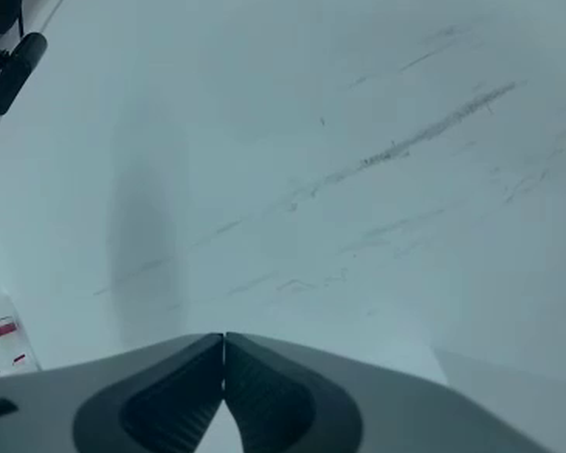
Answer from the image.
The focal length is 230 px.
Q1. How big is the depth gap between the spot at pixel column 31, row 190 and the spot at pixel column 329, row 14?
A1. approx. 24.0 centimeters

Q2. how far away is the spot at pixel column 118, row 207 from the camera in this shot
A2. approx. 44.5 centimeters

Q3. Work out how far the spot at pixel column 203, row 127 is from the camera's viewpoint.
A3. approx. 37.4 centimeters

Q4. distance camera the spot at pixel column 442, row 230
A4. approx. 32.5 centimeters

